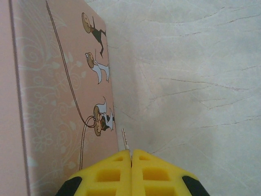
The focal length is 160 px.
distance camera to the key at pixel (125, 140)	13.6 centimeters.
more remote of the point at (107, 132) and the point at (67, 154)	The point at (107, 132).
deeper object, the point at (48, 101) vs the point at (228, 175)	The point at (228, 175).
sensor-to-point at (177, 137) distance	12.5 centimeters.
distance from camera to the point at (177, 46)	12.2 centimeters.
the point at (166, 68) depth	12.5 centimeters.
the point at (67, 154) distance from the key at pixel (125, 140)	6.6 centimeters.
